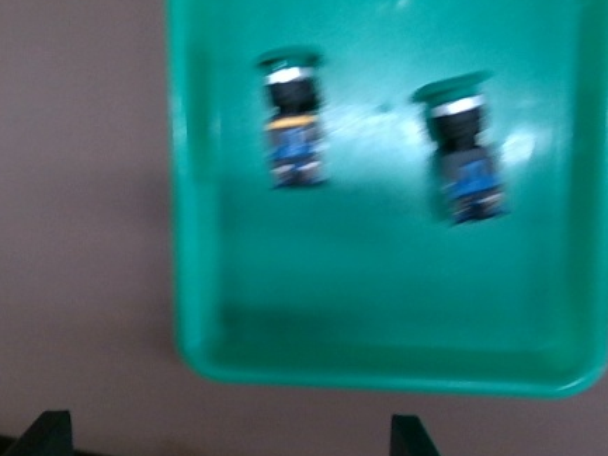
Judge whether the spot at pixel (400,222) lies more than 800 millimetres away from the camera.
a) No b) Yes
a)
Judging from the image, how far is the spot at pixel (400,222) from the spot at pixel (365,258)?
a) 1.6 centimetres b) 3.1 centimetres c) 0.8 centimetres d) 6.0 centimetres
b)
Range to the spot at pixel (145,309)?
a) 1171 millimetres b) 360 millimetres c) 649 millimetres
b)
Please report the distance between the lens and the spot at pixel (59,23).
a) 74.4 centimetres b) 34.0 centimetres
b)
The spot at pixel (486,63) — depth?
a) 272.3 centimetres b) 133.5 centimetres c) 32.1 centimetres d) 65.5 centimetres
c)
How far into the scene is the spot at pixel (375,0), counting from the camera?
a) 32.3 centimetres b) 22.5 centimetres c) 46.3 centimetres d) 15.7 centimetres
a)
